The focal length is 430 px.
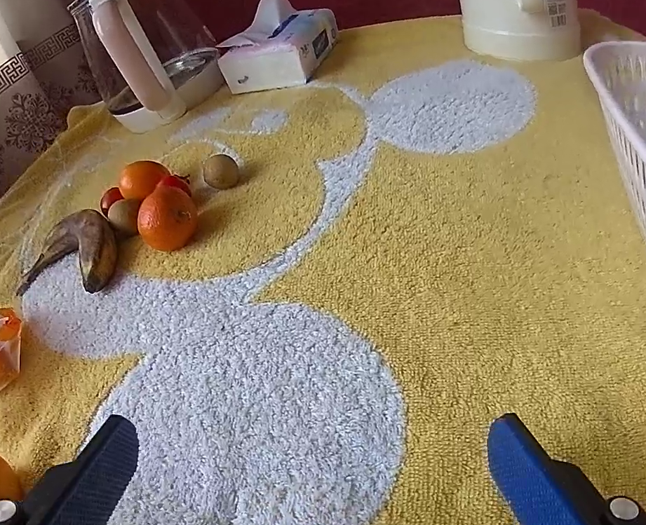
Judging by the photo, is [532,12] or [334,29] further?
[334,29]

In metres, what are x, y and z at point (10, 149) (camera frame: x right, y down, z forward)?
(-0.611, -0.239, 0.670)

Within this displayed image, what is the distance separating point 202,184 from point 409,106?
0.165m

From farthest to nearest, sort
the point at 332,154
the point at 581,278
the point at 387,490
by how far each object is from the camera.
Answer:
the point at 332,154
the point at 581,278
the point at 387,490

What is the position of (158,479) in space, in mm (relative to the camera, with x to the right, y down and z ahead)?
(-68, 89, 154)

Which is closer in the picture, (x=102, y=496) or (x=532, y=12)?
(x=102, y=496)

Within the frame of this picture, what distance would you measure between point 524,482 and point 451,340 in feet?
0.285

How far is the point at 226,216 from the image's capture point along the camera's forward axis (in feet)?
0.895

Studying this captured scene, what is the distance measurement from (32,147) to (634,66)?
91.8 cm

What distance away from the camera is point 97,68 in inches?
16.53

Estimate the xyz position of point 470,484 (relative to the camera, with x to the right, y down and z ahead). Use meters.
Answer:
(0.050, 0.072, 0.123)

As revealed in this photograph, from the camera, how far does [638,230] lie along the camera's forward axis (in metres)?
0.174

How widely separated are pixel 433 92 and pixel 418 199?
0.427 ft

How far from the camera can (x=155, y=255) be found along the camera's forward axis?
0.876ft

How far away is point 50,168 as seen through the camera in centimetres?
46.3

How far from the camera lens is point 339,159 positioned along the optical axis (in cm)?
28.4

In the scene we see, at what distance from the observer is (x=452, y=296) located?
0.181 metres

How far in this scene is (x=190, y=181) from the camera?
0.320 metres

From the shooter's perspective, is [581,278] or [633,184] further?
[581,278]

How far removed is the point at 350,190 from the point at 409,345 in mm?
116

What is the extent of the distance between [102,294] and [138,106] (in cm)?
26.5

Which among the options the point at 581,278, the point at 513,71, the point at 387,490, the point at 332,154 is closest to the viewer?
the point at 387,490

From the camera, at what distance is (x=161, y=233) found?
0.247 m
